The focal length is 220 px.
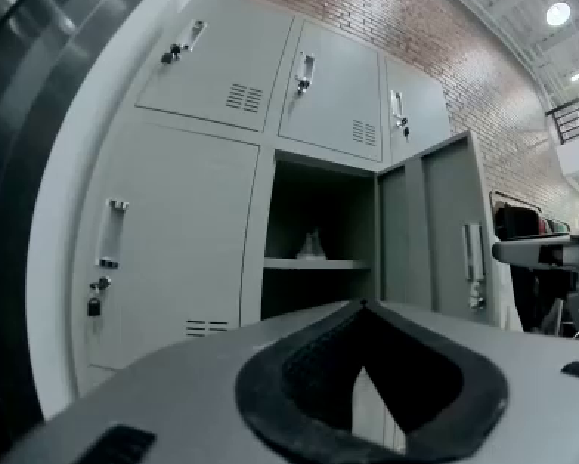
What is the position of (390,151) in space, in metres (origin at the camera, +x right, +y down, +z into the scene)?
(0.252, -0.206, 0.501)

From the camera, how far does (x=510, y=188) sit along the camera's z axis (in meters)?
1.333

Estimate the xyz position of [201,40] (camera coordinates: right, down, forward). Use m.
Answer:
(-0.231, -0.413, 0.409)

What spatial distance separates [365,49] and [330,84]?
0.785ft

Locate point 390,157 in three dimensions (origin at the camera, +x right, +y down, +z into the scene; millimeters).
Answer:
(250, -189, 499)

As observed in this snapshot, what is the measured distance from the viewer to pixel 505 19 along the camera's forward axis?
1841 mm

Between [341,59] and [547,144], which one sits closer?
[341,59]

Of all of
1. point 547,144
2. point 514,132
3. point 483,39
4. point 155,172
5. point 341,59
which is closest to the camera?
point 155,172

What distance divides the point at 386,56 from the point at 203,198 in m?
0.698

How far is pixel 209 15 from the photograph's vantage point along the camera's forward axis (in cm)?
41.5

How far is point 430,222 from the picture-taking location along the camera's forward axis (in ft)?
1.145

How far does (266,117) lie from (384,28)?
5.252 ft

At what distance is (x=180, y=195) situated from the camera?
0.383m

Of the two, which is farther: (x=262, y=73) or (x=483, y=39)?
(x=483, y=39)

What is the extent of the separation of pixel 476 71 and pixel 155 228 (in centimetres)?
301.1

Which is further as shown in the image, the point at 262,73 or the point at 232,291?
the point at 262,73

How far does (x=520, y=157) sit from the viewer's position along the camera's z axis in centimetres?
149.7

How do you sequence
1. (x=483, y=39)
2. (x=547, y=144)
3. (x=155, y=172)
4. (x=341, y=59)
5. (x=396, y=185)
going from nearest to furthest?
(x=155, y=172) < (x=396, y=185) < (x=341, y=59) < (x=483, y=39) < (x=547, y=144)

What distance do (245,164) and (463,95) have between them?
2056 millimetres

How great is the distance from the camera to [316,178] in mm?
534

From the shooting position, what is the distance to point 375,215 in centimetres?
48.5

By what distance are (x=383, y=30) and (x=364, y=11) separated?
0.716ft

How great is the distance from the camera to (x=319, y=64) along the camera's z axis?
479 mm
